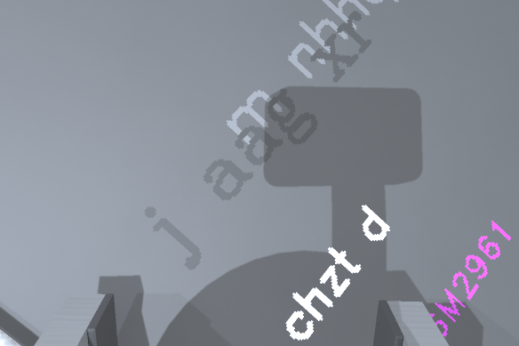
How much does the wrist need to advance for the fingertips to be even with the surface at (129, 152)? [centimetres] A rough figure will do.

4 centimetres

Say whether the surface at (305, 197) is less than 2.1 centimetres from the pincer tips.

No

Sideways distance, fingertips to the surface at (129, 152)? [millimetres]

40 millimetres to the left

